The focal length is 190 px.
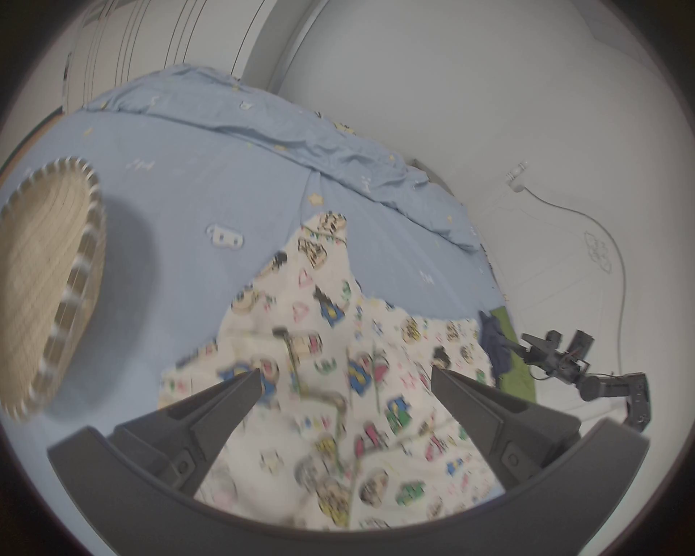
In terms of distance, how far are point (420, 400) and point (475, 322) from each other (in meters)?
0.330

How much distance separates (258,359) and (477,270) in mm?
890

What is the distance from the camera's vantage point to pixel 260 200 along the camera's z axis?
279 mm

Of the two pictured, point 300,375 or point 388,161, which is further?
point 388,161

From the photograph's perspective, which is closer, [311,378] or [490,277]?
[311,378]

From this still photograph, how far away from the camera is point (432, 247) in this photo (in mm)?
543

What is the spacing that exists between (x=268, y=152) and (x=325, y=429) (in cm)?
50.2

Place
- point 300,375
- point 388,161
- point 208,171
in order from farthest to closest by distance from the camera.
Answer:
point 388,161 → point 208,171 → point 300,375

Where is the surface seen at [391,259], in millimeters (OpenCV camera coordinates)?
(92, -37, 386)

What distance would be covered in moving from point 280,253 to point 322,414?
0.199 meters

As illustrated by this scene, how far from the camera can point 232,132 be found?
322 millimetres

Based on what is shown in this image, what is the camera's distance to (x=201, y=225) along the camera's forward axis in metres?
0.204

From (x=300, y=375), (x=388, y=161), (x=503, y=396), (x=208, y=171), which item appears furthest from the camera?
(x=388, y=161)

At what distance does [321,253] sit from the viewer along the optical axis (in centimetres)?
25.6

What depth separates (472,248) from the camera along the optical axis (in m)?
0.722

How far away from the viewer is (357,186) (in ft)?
1.470

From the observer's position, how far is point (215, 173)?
253 millimetres

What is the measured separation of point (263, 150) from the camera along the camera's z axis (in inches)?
13.79

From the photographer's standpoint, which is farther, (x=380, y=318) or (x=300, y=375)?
(x=380, y=318)

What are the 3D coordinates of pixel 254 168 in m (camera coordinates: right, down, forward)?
(-0.179, -0.211, 0.308)

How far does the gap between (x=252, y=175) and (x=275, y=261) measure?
0.198 m

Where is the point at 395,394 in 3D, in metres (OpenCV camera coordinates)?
(0.066, 0.160, 0.227)

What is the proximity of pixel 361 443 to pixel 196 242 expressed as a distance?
30.7 centimetres
